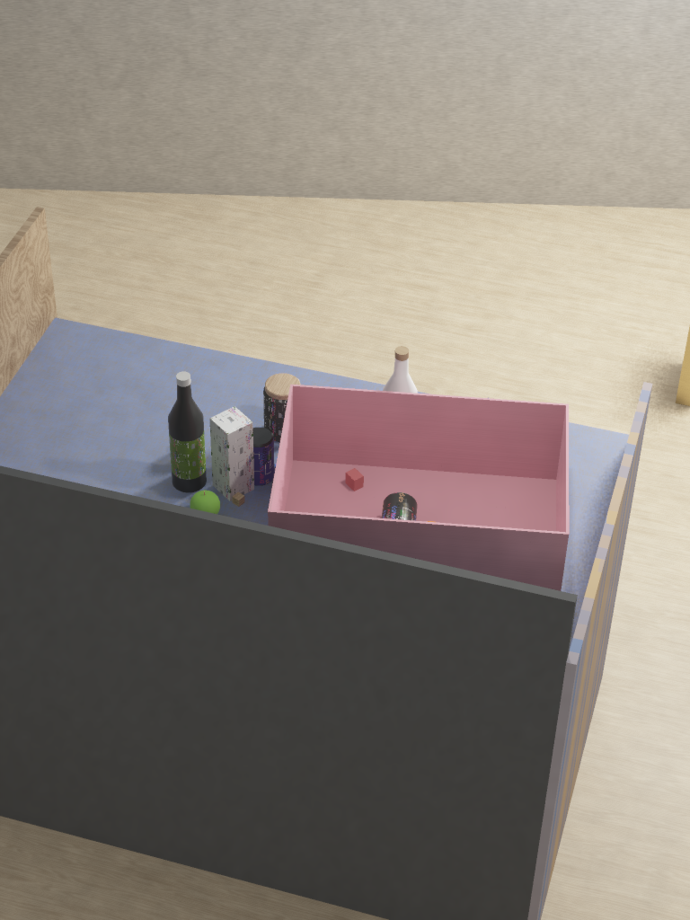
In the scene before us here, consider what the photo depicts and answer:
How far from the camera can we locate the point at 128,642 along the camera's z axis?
3731mm

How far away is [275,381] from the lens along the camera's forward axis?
4.00 metres

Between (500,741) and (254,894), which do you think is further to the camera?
(254,894)

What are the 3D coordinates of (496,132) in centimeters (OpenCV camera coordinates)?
(51.6, -111.7, 609.7)

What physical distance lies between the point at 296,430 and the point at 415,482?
28.6 centimetres

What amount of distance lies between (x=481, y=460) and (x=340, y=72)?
2403 millimetres

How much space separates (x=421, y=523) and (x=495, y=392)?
2021 millimetres

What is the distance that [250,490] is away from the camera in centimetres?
393.3

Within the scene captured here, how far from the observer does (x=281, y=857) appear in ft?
13.38

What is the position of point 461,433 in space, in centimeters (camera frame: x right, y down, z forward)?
(25.4, -5.8, 391.0)

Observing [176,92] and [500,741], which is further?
[176,92]

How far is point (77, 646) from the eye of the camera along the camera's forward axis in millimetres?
3790

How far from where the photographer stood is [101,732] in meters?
3.97

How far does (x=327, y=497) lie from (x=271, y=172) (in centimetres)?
256.0

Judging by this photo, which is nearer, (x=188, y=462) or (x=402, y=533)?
(x=402, y=533)

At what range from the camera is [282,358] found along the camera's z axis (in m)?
5.63

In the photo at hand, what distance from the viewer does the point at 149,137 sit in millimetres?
6148
